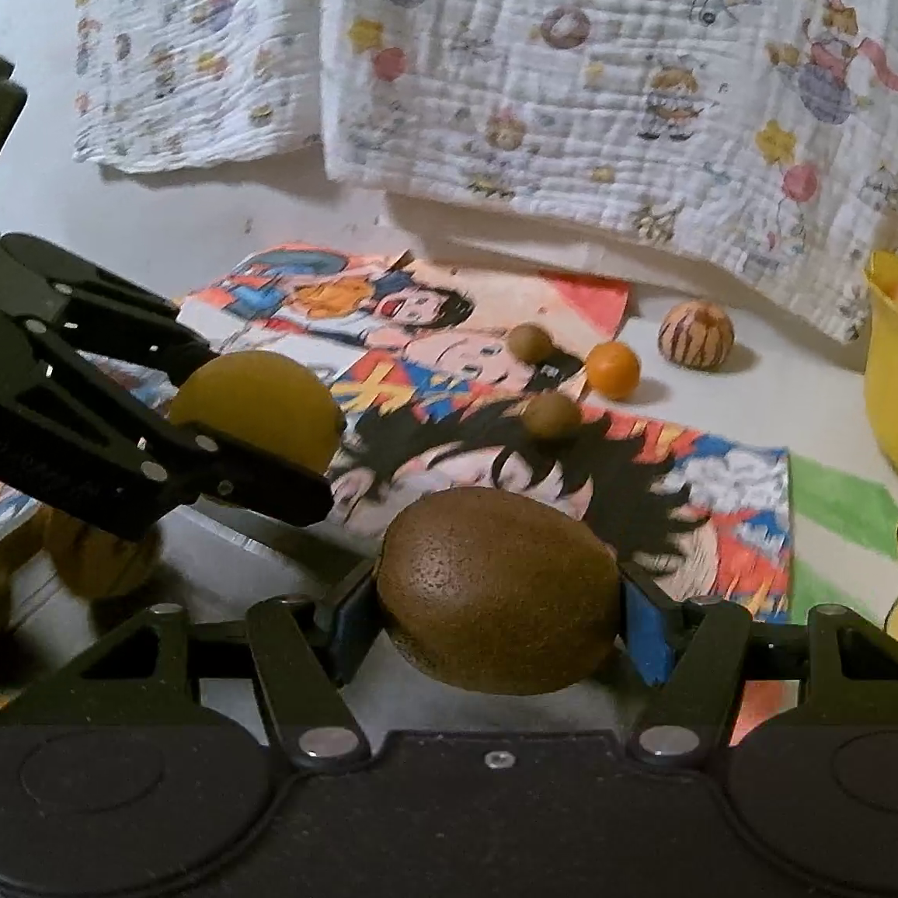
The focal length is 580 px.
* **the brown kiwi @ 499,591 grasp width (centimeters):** 5.4
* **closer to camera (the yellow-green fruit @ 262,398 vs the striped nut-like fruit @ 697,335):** yellow-green fruit
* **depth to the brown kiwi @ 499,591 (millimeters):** 114
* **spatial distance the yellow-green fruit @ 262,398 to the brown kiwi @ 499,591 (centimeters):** 10.2
